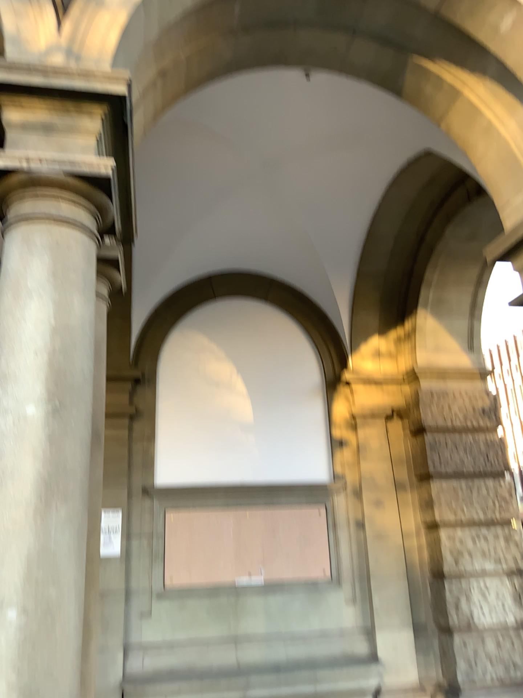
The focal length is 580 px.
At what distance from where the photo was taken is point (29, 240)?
2.21 m

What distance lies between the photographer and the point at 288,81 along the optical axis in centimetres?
438

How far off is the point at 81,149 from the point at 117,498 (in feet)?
5.17

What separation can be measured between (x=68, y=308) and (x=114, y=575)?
1.25 m

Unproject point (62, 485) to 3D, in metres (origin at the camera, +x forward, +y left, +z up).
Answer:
(1.94, 0.66, -0.48)

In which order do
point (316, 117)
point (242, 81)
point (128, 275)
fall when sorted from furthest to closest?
point (316, 117) > point (242, 81) > point (128, 275)

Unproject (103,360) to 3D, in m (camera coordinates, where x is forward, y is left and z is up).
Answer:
(2.97, 0.81, -0.09)

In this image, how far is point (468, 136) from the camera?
157 inches

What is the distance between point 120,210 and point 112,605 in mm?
1803

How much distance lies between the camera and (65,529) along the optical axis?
1.93 m

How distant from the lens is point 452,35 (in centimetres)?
367

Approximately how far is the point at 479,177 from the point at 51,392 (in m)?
3.41

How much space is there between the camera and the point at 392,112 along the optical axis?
4508 millimetres

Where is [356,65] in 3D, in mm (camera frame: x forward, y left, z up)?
(4102, -685, 1959)

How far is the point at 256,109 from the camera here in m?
4.61

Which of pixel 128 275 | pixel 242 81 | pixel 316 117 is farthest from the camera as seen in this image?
pixel 316 117

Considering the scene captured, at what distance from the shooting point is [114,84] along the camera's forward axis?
2.39 m

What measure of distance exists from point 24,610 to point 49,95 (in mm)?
1929

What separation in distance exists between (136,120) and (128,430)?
185 centimetres

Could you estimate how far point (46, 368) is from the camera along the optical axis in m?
2.01

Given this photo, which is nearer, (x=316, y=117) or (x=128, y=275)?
(x=128, y=275)
